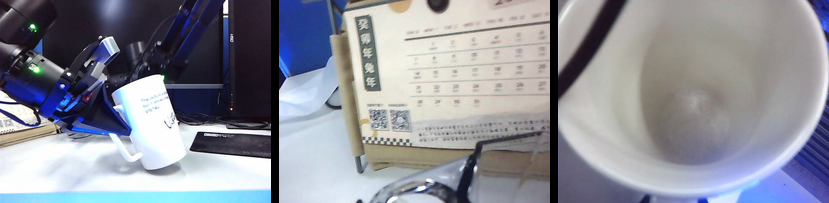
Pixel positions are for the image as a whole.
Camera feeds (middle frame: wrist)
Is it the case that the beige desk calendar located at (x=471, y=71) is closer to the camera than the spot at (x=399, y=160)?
Yes

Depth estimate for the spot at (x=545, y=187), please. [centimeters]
~20 cm

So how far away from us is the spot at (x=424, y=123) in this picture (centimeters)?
~22 cm

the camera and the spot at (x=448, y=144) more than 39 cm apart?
No

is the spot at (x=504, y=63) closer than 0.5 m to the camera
Yes

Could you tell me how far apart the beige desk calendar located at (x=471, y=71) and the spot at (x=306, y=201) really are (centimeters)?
~18 cm

